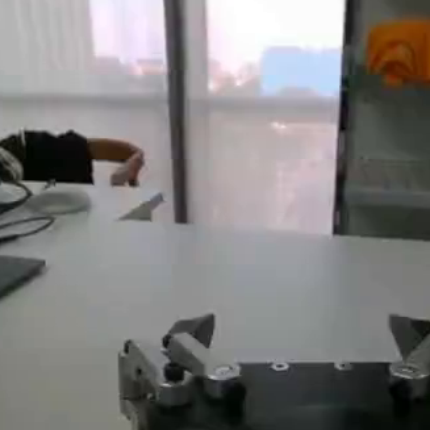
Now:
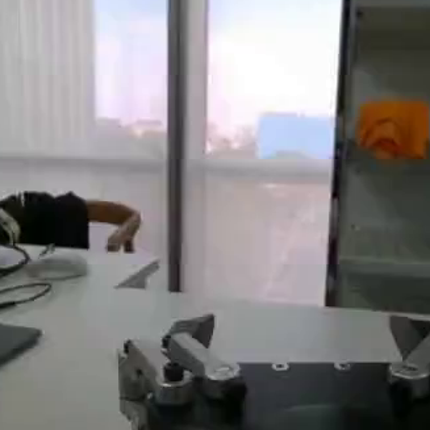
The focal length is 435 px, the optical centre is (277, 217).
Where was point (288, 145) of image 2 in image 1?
[293, 75]
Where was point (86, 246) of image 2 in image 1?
[89, 181]
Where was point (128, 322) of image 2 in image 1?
[133, 256]
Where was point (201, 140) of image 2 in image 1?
[203, 76]
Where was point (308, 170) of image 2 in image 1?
[314, 105]
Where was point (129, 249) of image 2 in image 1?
[133, 183]
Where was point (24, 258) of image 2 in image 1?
[26, 193]
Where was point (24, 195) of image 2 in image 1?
[24, 134]
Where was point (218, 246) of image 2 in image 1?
[224, 182]
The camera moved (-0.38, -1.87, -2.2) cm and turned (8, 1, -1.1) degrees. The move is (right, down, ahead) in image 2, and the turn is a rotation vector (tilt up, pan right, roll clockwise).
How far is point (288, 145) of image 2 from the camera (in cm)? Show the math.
Match in image 1: (293, 75)
Lens distortion: small
With the camera's turn undone = (293, 75) rotated by (-8, -1, 1.1) degrees = (287, 140)
Parallax in y = 140 - 145 = -5 px, too small to triangulate
Estimated depth ≈ 178.1 cm
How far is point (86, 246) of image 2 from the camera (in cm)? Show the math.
Match in image 1: (89, 181)
Lens distortion: small
With the camera's turn undone = (89, 181) rotated by (-8, -1, 1.1) degrees = (81, 238)
Parallax in y = 238 - 246 = -8 px, too small to triangulate
Estimated depth ≈ 175.7 cm
